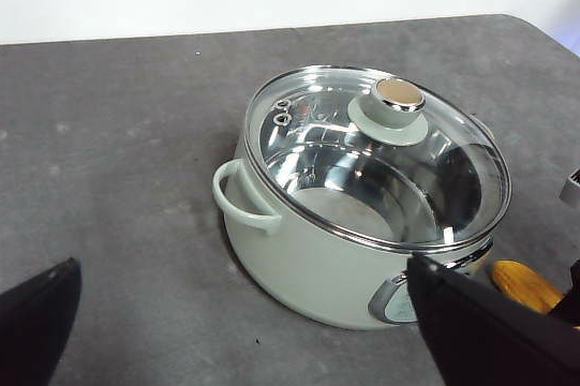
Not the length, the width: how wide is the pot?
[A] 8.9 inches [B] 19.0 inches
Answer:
[A]
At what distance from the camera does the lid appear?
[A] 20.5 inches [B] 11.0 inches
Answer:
[A]
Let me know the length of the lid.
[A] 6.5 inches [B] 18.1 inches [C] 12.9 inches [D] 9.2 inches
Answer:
[D]
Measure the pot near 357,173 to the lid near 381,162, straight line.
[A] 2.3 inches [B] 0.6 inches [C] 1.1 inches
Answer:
[C]
